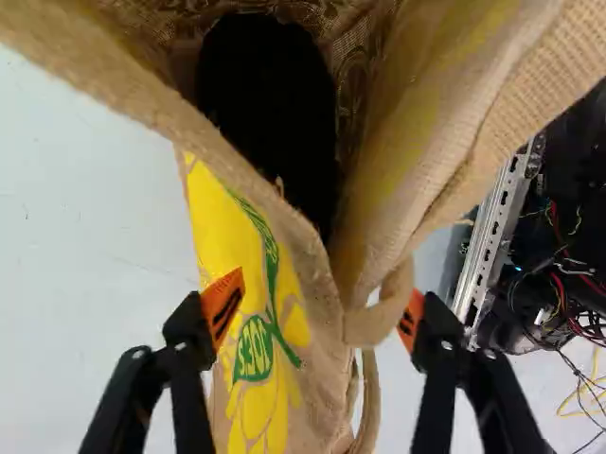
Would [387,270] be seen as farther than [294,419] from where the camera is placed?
No

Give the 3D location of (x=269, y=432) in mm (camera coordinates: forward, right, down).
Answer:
(183, -35, 161)

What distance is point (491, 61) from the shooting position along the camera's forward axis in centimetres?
6.3

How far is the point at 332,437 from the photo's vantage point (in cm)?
12.7

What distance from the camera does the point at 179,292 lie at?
1.242ft

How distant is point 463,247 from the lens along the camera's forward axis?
456mm

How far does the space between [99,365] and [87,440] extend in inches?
18.67

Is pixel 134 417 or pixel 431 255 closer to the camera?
pixel 134 417

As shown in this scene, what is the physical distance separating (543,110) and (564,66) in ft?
0.038

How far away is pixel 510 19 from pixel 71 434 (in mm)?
843

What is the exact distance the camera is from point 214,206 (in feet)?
0.782

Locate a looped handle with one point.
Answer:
[380,318]

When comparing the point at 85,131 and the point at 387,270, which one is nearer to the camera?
the point at 387,270

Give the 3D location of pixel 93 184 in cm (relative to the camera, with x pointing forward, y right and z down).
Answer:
(29.5, -29.1, -6.8)

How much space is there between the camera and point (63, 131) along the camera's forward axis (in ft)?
0.876

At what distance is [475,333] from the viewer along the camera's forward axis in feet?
1.431

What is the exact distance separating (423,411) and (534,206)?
16.28 inches

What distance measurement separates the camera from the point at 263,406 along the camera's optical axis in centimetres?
19.9
